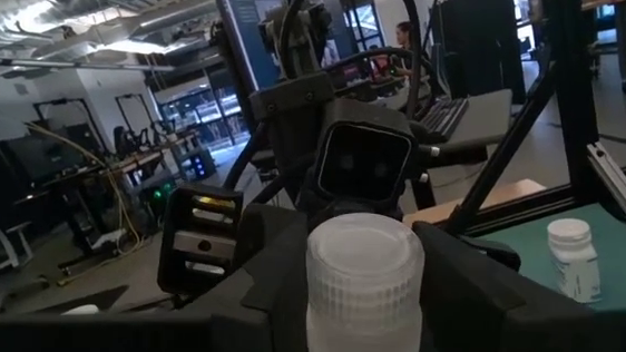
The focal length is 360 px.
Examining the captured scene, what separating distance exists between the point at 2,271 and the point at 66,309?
3.703 ft

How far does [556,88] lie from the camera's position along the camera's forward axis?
50.1 centimetres

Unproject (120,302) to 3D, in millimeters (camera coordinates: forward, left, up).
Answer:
(2673, 1399, -922)

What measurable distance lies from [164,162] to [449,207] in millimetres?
4658

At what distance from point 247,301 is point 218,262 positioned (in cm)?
12.7

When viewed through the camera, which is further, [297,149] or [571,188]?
[571,188]

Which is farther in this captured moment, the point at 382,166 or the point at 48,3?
the point at 48,3

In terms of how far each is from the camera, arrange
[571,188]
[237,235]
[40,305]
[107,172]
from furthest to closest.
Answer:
1. [107,172]
2. [40,305]
3. [571,188]
4. [237,235]

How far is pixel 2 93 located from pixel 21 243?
1.991m

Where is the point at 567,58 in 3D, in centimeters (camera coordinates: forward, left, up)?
(48.3, -35.4, 16.4)

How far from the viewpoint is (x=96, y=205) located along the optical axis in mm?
3915

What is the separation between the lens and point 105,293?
291.3 centimetres

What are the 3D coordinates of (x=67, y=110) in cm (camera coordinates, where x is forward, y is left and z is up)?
(457.0, 303.6, 80.7)

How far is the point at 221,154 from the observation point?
504.4cm

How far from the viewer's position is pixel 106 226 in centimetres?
394.3

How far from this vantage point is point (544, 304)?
0.057m

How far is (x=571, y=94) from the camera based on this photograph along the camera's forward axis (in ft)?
1.630

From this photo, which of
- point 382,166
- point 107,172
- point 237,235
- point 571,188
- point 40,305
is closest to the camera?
point 237,235

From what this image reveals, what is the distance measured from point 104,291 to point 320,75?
3362 millimetres

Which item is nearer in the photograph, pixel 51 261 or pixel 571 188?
pixel 571 188

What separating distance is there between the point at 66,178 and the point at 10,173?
45.2 centimetres

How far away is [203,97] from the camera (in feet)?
16.474

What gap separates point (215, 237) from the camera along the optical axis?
0.181 metres
